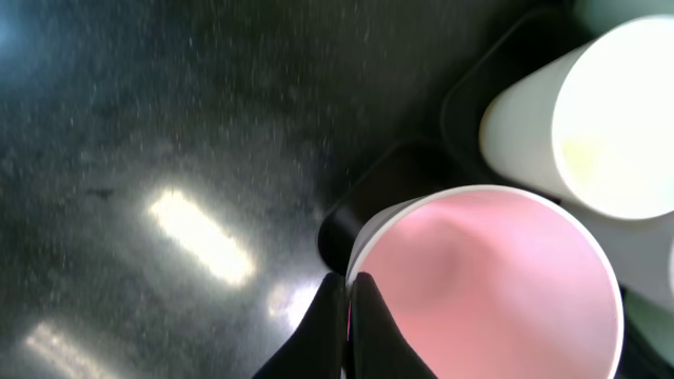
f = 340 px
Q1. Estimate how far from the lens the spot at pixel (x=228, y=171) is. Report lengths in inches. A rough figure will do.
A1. 8 in

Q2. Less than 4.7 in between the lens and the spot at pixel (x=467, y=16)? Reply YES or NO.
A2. NO

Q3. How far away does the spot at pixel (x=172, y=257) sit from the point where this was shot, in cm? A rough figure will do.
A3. 21 cm

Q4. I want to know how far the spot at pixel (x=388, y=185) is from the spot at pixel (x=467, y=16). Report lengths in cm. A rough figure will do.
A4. 12 cm

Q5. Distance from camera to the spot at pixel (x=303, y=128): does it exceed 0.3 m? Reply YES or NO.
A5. NO

